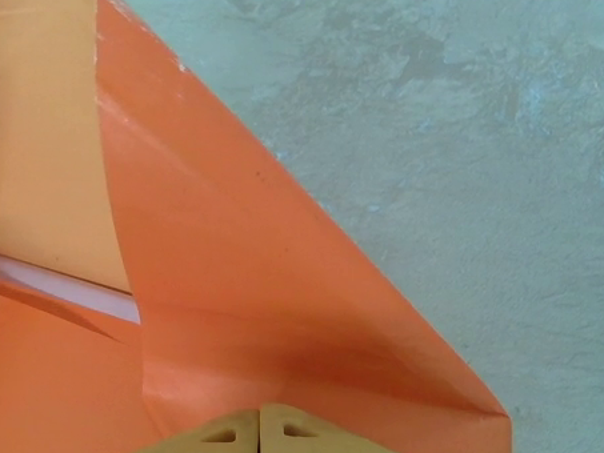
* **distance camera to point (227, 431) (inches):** 3.2
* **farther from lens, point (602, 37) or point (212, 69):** point (212, 69)
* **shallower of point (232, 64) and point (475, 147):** point (475, 147)
